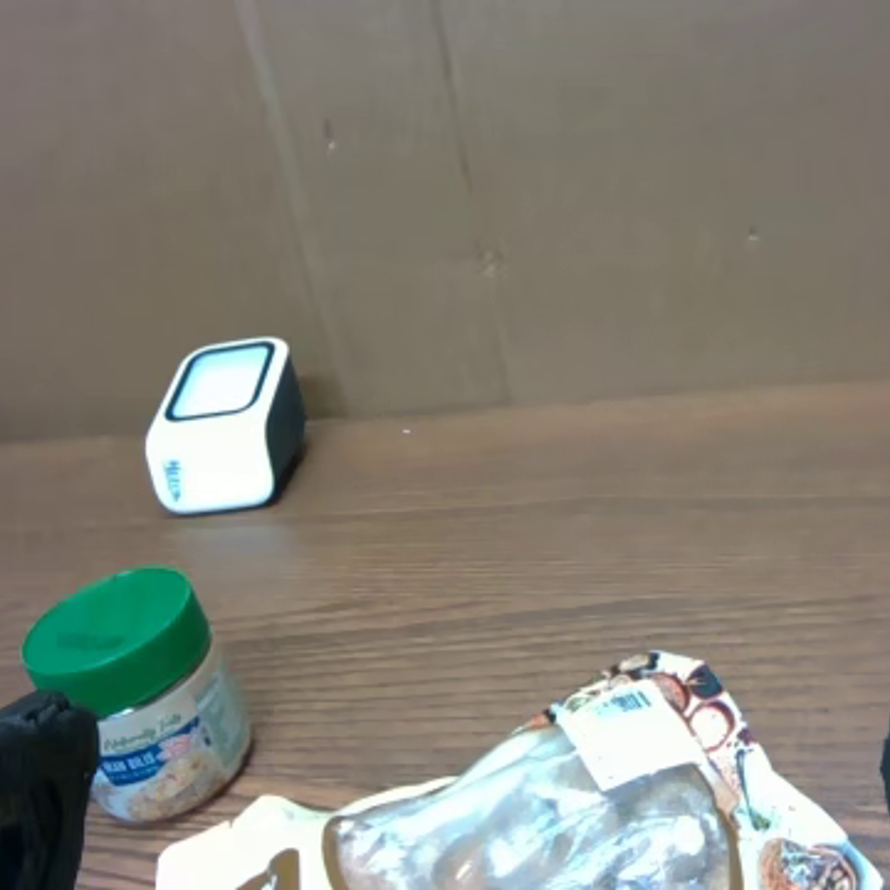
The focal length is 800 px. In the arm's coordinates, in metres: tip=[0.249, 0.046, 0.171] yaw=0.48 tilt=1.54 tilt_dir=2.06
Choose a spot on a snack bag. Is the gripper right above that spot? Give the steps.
Snack bag: at (629, 794)
Going straight down, the gripper lands: below the image
Gap right in the image: about 0.014 m
Gap up in the image: about 0.113 m
Image right, in the arm's axes = (cos(yaw), sin(yaw)) = (cos(0.48), sin(0.48)) = (0.887, 0.462)
Image up, in the arm's axes = (-sin(yaw), cos(yaw)) = (-0.462, 0.887)
Move = gap right * image right + gap up * image up = 0.014 * (0.887, 0.462) + 0.113 * (-0.462, 0.887) = (-0.040, 0.107) m
Target = tip + move = (0.249, 0.046) + (-0.040, 0.107) = (0.209, 0.153) m
Length of the move = sqrt((-0.040)^2 + 0.107^2) = 0.114 m
Lined up (within 0.02 m)? 0.114 >= 0.02, so no
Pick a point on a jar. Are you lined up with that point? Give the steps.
Jar: at (119, 646)
Going straight down, the gripper lands: below the image
Gap right in the image: about -0.166 m
Gap up in the image: about 0.162 m
Image right, in the arm's axes = (cos(yaw), sin(yaw)) = (cos(0.48), sin(0.48)) = (0.887, 0.462)
Image up, in the arm's axes = (-sin(yaw), cos(yaw)) = (-0.462, 0.887)
Move = gap right * image right + gap up * image up = -0.166 * (0.887, 0.462) + 0.162 * (-0.462, 0.887) = (-0.222, 0.067) m
Target = tip + move = (0.249, 0.046) + (-0.222, 0.067) = (0.027, 0.113) m
Length of the move = sqrt((-0.222)^2 + 0.067^2) = 0.232 m
Lined up (within 0.02 m)? 0.232 >= 0.02, so no
